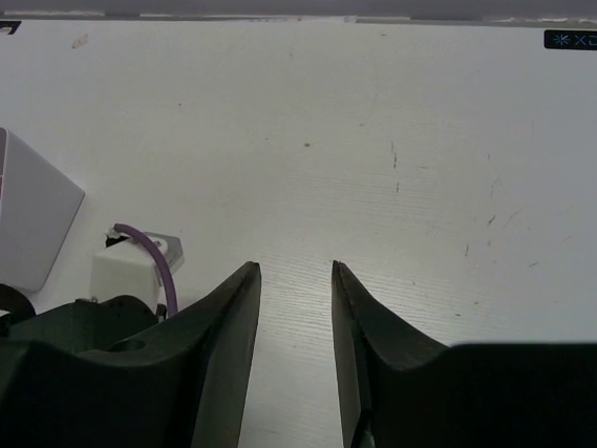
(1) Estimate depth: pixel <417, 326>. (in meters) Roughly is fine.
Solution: 0.40 meters, roughly.
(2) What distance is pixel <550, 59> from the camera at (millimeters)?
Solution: Pixel <550, 59> sits about 503 millimeters away.
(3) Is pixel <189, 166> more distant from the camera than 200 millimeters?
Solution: yes
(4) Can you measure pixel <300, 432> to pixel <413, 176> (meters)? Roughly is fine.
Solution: My estimate is 0.30 meters.
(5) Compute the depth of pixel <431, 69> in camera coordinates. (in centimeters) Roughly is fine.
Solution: Maybe 53 centimeters.
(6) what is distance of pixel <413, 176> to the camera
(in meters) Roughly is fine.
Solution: It's roughly 0.47 meters from the lens.
